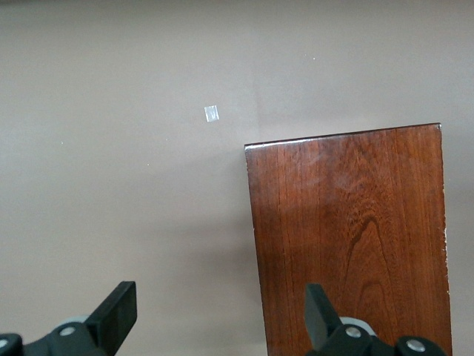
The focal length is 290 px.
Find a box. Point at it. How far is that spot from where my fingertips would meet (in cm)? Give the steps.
Where the fingertips would meet: at (221, 289), depth ≈ 16.4 cm
Box: at (348, 237), depth ≈ 38.1 cm
Ahead = object depth - fingertip depth = 38.1 - 16.4 = 21.7 cm
Right of the fingertips ≈ 15.6 cm
Down from the fingertips ≈ 1.3 cm
Total distance = √(ahead² + right² + down²) = √(21.7² + 15.6² + 1.3²) = 26.8 cm
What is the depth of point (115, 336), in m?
0.127
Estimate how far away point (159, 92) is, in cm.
57.4
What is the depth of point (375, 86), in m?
0.566
